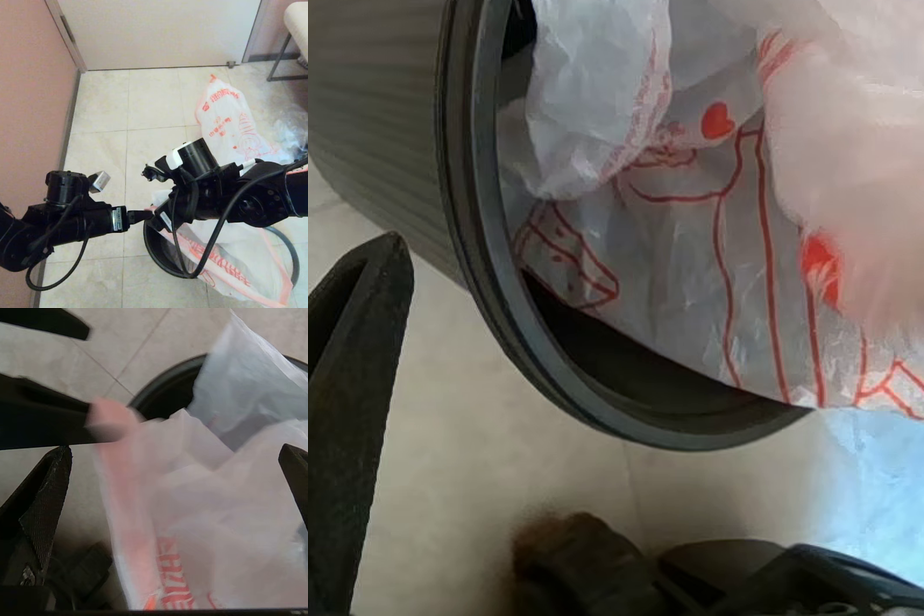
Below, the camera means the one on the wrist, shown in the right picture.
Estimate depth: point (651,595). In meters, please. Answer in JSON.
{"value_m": 0.520}

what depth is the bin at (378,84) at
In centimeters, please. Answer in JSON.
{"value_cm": 28.1}

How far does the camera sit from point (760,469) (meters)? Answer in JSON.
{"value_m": 0.768}

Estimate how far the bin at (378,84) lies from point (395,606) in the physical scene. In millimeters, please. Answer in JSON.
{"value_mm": 405}

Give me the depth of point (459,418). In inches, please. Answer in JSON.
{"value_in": 21.1}

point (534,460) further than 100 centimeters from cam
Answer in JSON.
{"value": false}

